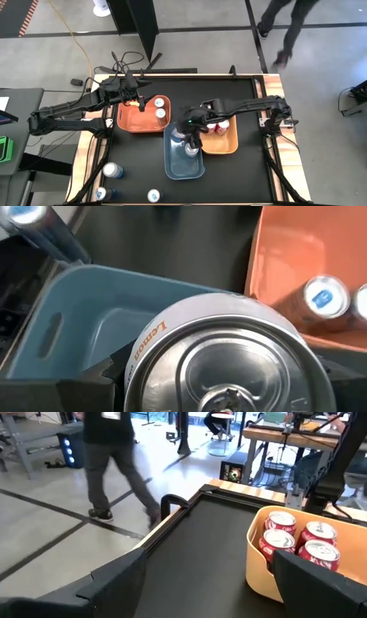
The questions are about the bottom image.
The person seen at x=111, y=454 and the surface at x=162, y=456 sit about 2.166 metres from each other.
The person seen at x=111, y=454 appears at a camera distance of 1.689 metres.
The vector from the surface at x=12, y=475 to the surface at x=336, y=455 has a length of 3.793 metres.
